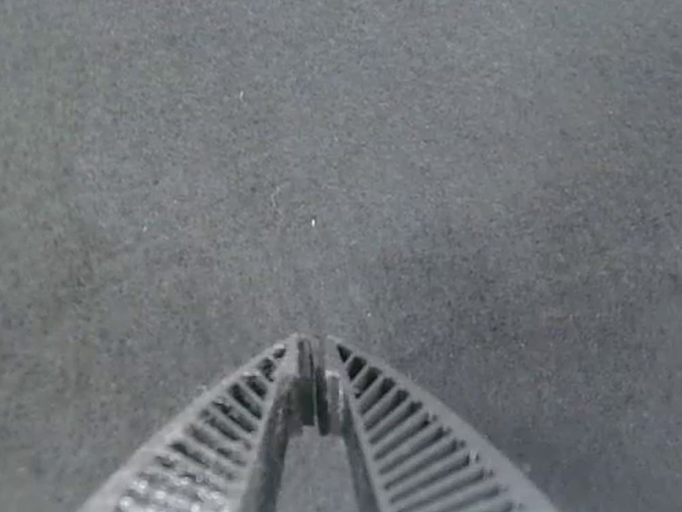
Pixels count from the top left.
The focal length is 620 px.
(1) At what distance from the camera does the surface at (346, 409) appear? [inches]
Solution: approx. 4.4 inches
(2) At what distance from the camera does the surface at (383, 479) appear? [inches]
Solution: approx. 3.6 inches
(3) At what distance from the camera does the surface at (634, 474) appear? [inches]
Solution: approx. 6.0 inches
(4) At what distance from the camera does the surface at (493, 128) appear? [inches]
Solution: approx. 7.2 inches
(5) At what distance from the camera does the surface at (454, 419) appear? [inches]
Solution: approx. 3.9 inches
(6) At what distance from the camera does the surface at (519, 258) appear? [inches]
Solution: approx. 6.7 inches
